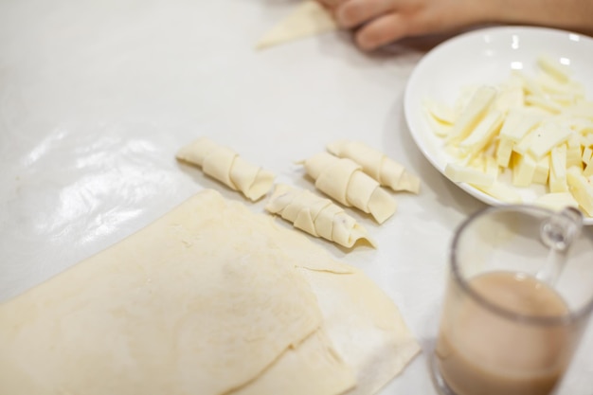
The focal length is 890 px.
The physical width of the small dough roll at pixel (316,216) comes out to 0.025 metres.
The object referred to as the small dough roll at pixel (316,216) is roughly 0.078 metres long.
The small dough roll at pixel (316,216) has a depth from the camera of 0.612 metres.
